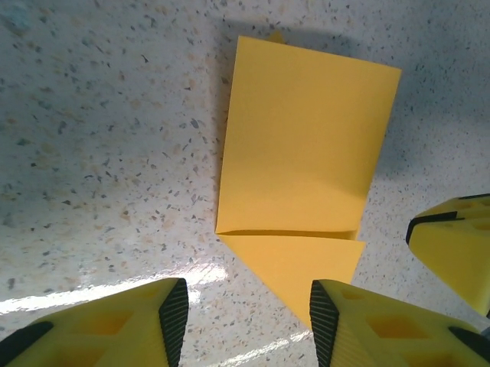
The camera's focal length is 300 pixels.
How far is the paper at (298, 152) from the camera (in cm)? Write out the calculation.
Actual size: about 13.5 cm
Edge pixels: (270, 286), (320, 52)
Apparent size = sqrt((320 - 270)^2 + (286 - 52)^2) = 239 px
Depth = focal length * actual size / apparent size = 300 * 13.5 / 239 = 16.9 cm
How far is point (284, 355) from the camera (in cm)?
20.7
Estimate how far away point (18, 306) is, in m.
0.12
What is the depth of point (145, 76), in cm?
12.6
